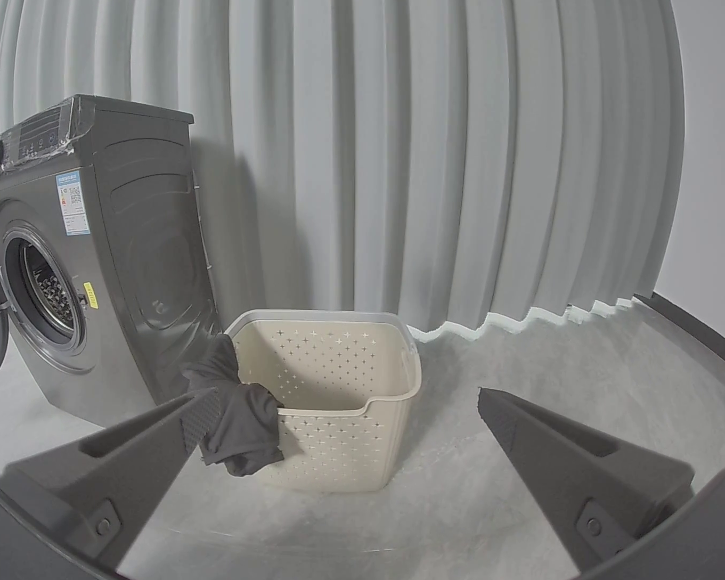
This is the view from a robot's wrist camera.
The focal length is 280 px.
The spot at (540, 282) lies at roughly 114.4 cm from the camera.
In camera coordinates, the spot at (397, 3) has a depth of 59.0 cm.
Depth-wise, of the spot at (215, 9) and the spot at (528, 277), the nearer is the spot at (215, 9).
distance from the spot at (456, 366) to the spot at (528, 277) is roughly 49.6 cm
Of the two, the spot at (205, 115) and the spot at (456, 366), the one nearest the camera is the spot at (205, 115).
